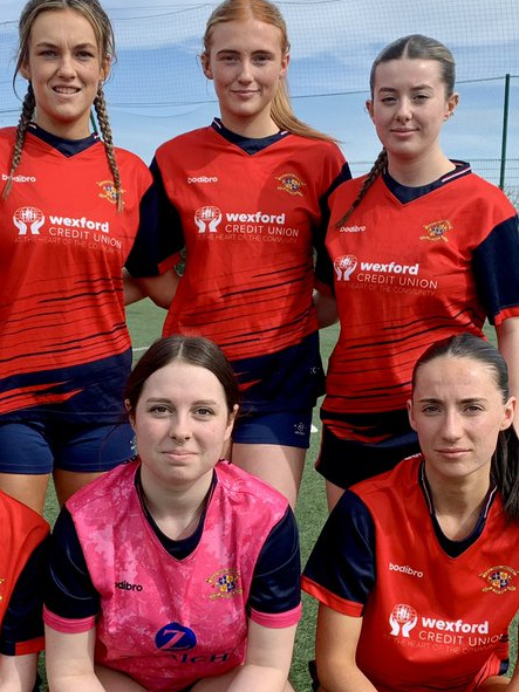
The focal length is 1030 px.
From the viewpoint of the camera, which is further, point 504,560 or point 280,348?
point 280,348

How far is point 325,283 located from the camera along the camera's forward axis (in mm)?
3158

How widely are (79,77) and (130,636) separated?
1467mm

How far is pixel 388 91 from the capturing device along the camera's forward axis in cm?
275

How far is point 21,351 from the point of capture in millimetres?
2743

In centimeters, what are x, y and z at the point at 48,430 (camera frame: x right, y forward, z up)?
(-58, 280, -23)

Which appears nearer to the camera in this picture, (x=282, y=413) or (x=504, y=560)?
(x=504, y=560)

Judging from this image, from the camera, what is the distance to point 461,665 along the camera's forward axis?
246cm

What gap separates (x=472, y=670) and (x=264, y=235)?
1.30 m

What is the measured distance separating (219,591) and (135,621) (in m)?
0.20

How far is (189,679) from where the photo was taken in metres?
2.39

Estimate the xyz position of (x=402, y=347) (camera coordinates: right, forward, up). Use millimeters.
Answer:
(378, 2783, -6)

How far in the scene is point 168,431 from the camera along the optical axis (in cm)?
215

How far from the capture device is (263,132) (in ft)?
10.1

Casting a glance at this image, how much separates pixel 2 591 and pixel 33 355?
2.35 feet

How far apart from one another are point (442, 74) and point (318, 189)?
1.57 feet

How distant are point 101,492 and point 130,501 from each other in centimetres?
8

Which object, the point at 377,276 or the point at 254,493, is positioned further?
the point at 377,276

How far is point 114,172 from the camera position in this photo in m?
2.89

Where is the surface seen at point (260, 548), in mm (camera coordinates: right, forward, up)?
(3, 2258, -448)

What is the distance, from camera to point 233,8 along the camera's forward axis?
291 centimetres
